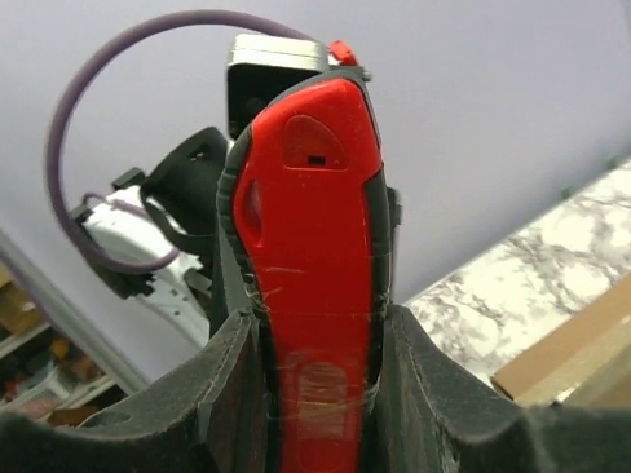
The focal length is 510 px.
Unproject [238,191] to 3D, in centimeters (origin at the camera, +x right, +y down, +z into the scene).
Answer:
(-1.7, -1.0, 11.5)

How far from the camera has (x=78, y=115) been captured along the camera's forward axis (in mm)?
744

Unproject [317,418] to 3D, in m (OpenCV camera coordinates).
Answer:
(0.001, 0.052, 0.143)

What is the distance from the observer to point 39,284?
79.9 cm

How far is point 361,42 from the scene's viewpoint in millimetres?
787

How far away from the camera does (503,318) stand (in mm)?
709

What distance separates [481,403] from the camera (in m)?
0.075

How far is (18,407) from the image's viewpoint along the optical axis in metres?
2.506

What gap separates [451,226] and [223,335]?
837 mm

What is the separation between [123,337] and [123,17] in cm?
49.9

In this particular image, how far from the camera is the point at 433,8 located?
78.8cm

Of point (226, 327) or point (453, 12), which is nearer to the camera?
point (226, 327)

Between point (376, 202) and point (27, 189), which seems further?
point (27, 189)

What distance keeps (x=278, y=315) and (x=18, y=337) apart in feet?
9.046

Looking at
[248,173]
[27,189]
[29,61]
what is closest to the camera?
[248,173]

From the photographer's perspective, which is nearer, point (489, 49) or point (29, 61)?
point (29, 61)

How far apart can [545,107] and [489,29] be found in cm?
17.4

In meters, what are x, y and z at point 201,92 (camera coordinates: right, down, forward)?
(-0.166, -0.210, 0.759)

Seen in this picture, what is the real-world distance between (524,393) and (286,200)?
0.322m

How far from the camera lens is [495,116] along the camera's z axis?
85.9 centimetres

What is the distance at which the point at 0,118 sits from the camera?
73.6 cm

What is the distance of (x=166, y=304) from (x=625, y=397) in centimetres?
44.1

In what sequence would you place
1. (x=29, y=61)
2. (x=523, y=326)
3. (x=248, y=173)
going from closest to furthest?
(x=248, y=173) → (x=523, y=326) → (x=29, y=61)
